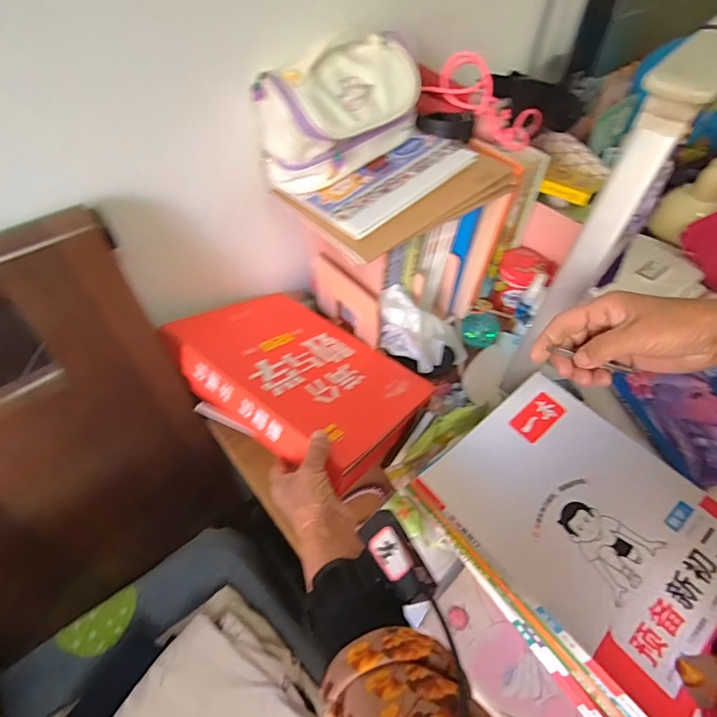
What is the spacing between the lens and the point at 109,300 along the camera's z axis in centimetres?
47.1

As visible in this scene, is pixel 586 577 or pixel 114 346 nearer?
pixel 586 577

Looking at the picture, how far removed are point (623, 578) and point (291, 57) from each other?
1073 millimetres

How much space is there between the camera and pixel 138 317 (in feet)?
1.65

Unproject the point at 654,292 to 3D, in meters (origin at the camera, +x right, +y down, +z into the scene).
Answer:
(0.504, -0.113, 0.755)

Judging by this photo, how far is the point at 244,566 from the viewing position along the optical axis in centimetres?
74.0

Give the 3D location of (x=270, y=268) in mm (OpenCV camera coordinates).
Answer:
(-137, -139, 686)

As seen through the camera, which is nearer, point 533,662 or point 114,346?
point 533,662

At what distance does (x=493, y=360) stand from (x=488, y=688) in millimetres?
400

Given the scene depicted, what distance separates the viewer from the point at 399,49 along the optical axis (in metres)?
0.51

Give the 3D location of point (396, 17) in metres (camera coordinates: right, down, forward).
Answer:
(0.073, -0.655, 0.852)

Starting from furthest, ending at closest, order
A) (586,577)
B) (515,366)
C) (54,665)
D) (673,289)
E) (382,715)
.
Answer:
(673,289) → (54,665) → (515,366) → (586,577) → (382,715)

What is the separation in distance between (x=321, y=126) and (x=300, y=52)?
613 mm

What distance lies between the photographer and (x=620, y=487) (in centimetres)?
45.1

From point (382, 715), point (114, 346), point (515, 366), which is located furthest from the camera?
point (515, 366)

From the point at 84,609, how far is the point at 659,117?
93.5 centimetres

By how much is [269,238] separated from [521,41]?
749 mm

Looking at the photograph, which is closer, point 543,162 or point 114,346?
point 114,346

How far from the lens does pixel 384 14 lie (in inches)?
33.21

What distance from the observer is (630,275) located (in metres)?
0.77

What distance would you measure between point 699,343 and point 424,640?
297mm

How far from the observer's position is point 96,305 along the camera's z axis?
46.4 cm

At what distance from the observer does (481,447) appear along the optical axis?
47.0cm
